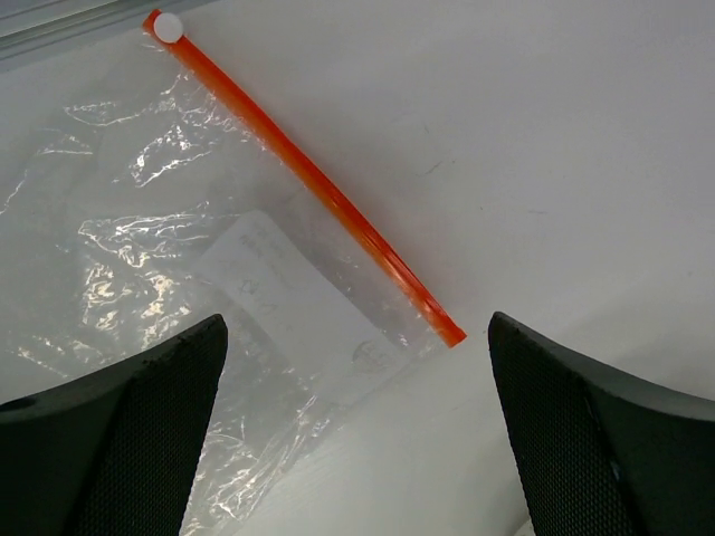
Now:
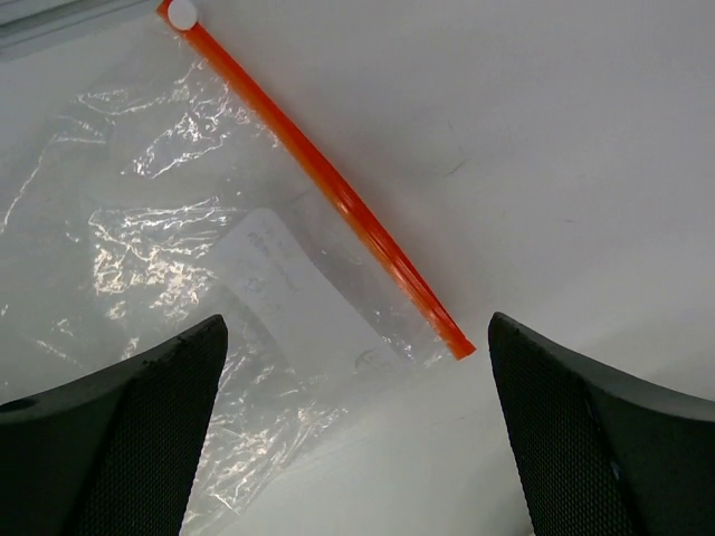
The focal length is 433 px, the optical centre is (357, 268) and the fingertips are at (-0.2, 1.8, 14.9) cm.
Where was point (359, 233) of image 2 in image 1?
[351, 230]
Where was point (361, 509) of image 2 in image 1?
[364, 508]
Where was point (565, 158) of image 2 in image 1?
[533, 154]
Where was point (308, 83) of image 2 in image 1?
[291, 91]
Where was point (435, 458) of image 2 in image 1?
[434, 449]
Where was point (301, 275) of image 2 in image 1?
[295, 274]
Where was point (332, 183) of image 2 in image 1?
[321, 184]
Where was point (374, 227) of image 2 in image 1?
[364, 224]
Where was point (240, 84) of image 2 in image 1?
[227, 93]
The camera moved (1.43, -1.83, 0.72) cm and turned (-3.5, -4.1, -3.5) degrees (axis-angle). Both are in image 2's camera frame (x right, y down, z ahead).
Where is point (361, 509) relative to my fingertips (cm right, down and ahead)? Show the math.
Match in image 1: (364, 508)
Lens distortion: small
With the camera's turn undone = (364, 508) rotated by (3.5, 4.1, 3.5) degrees = (381, 476)
Parallax in y = 476 - 509 = -33 px
Pixels from centre = 476 - 268 = 208 px
Depth = (focal length * move down - pixels from centre * move ahead) / parallax = (433 * (-1.83) - 208 * 0.72) / (-33) = (-792.39 - 149.76) / (-33) = -942.15 / (-33) = 28.6 cm
Right of the camera ~ 0.3 cm
Down from the camera ~ 16.2 cm
From the fingertips = (right, down, depth) - fingertips = (0.3, 16.2, 28.6) - (-0.2, 1.8, 14.9) = (0.5, 14.4, 13.7) cm
Between the fingers? no
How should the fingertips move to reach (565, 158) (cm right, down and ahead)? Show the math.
Match in image 1: (533, 154)
Lens distortion: small
With the camera's turn undone = (533, 154) rotated by (3.5, 4.1, 3.5) degrees = (582, 133)
Parallax in y = 133 - 158 = -25 px
Pixels from centre = 133 - 268 = -135 px
Depth = (focal length * move down - pixels from centre * move ahead) / parallax = (433 * (-1.83) - (-135) * 0.72) / (-25) = (-792.39 - (-97.2)) / (-25) = -695.19 / (-25) = 27.8 cm
Right of the camera ~ 13.6 cm
Down from the camera ~ -7.2 cm
From the fingertips = (right, down, depth) - fingertips = (13.6, -7.2, 27.8) - (-0.2, 1.8, 14.9) = (13.8, -9.0, 12.9) cm
Between the fingers? no
